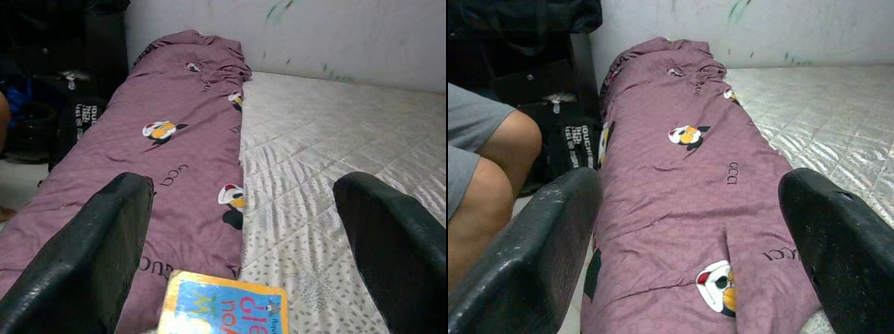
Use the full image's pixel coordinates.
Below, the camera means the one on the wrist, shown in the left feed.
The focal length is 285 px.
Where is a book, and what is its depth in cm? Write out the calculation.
Position in the image: (223, 313)
Opposite edges: (164, 302), (286, 302)
Size in pixels = 286 − 164 = 122 px
Physical size ≈ 18.1 cm
Distance from the camera = focal length × physical size ÷ size in pixels = 285 × 18.1 ÷ 122 = 42.3 cm
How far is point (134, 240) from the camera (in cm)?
8.4
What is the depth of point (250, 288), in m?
0.434
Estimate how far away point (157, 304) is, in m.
0.395
